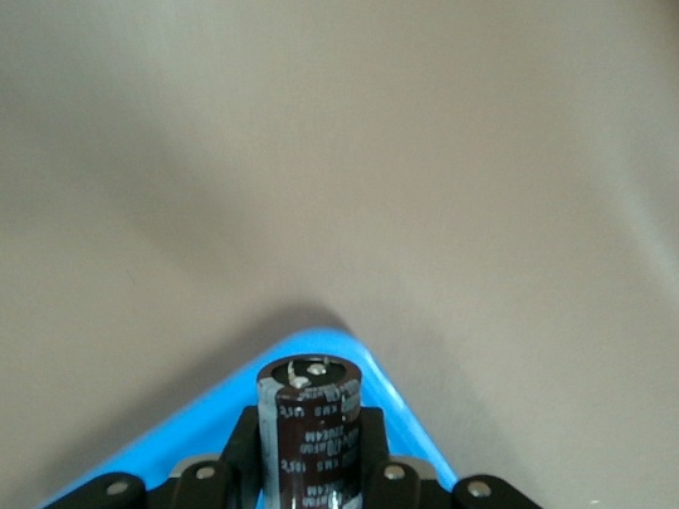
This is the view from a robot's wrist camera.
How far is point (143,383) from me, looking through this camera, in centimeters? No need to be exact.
Its depth is about 30 cm.

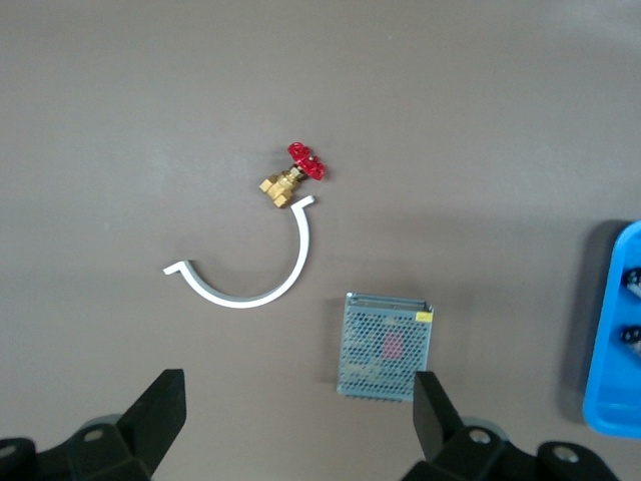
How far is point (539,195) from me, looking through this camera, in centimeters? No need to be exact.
Its depth is about 47 cm.

